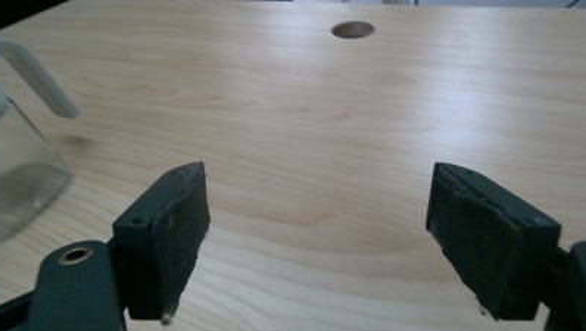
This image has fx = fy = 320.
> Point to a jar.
(9, 177)
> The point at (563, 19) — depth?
329mm.
